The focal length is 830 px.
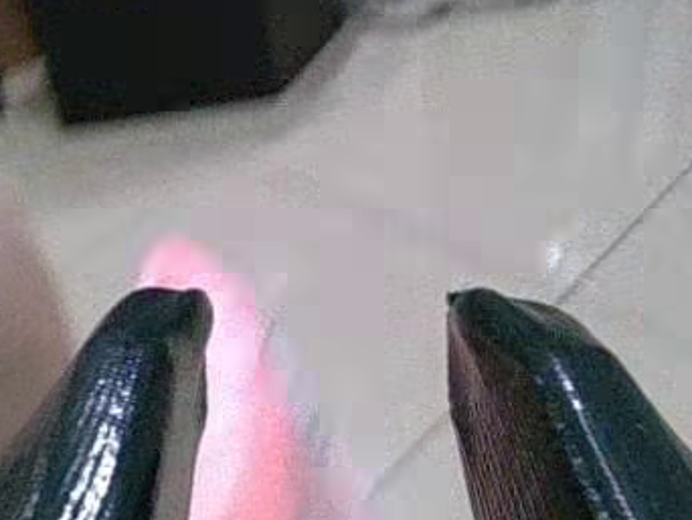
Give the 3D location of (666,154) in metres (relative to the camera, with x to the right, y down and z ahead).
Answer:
(0.419, -0.139, 1.130)

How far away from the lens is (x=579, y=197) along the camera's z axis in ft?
3.502

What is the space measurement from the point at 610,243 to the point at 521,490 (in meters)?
0.962

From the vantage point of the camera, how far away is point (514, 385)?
79mm

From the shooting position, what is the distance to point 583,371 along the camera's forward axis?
0.243 feet

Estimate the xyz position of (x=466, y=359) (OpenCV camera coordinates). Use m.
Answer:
(0.014, 0.011, 0.097)

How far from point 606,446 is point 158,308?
44 millimetres

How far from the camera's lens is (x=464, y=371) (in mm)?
100

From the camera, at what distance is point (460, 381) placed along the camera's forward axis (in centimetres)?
10.2

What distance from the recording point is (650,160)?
1.120m

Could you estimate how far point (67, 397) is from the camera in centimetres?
6.8

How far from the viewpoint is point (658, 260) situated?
970 mm

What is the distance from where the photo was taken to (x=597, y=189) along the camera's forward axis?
107.7 centimetres

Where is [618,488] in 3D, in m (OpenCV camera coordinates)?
(0.020, 0.017, 0.063)

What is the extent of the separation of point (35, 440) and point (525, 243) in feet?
3.172
